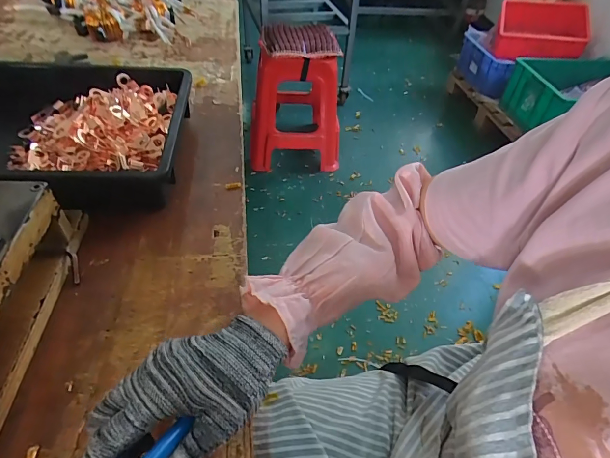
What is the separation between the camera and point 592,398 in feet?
0.550

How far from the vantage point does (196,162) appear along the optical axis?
1.661 feet

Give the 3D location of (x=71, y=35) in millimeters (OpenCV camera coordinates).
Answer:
(-458, -381, 735)

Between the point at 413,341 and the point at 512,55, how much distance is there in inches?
63.40

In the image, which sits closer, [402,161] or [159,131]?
[159,131]

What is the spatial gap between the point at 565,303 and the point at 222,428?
201mm

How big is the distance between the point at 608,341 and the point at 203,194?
41.2cm

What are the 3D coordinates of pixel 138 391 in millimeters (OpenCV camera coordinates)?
(-102, 99, 228)

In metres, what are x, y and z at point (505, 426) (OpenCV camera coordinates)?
(0.104, 0.102, 0.194)

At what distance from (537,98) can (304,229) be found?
49.74 inches

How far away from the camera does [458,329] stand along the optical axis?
119.2cm

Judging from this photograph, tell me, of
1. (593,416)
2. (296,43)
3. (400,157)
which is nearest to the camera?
(593,416)

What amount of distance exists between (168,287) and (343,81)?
2.083m

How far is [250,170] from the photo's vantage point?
67.17 inches

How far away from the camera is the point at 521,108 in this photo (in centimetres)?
183.2

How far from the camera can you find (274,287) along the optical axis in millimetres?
295

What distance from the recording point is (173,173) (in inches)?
18.05

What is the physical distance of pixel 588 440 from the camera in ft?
0.514

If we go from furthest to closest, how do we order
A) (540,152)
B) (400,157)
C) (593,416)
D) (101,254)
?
(400,157)
(101,254)
(540,152)
(593,416)

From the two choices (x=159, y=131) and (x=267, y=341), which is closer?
(x=267, y=341)

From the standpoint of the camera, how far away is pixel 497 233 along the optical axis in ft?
0.906

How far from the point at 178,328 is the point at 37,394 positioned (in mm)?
114
